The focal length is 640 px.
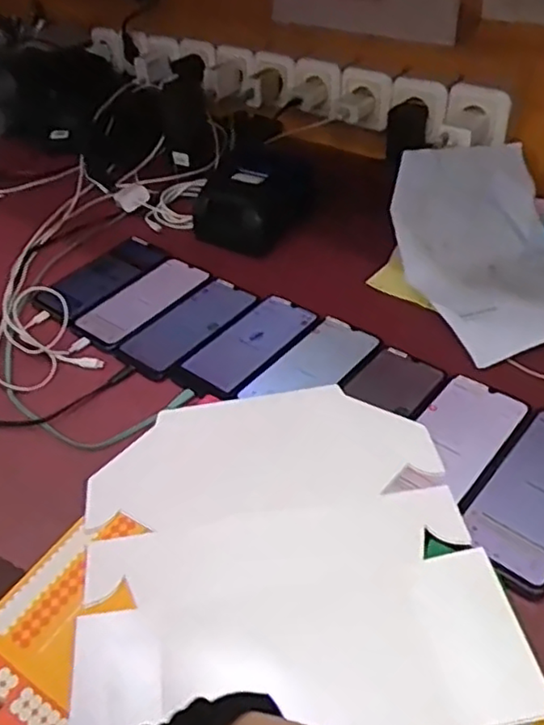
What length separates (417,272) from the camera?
0.709 meters

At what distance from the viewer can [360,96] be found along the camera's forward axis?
0.878 m

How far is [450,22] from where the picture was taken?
0.793 meters

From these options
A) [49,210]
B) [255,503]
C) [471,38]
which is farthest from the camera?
[49,210]

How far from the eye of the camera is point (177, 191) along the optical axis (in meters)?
0.950

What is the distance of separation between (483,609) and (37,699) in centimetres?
29.1

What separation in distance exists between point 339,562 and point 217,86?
0.794 m

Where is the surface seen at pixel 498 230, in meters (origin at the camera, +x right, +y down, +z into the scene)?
(0.264, -0.154, 0.755)

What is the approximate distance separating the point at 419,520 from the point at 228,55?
80.4cm

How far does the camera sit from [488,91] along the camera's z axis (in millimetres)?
788

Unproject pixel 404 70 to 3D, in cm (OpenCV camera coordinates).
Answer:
(17.5, -38.5, 84.4)

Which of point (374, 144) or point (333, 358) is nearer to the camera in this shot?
point (333, 358)

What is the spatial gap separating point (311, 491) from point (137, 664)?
0.174 m

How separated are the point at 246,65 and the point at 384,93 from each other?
231 mm

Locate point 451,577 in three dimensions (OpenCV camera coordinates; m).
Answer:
(0.123, 0.147, 0.449)

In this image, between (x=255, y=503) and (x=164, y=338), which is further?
(x=164, y=338)

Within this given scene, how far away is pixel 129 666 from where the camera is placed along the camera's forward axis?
1.418ft

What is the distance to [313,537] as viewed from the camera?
0.483m

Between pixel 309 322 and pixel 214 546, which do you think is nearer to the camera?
pixel 214 546

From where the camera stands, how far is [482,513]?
510 millimetres

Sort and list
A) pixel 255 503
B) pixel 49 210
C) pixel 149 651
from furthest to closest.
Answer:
pixel 49 210, pixel 255 503, pixel 149 651

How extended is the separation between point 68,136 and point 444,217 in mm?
677

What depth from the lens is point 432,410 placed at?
1.955ft
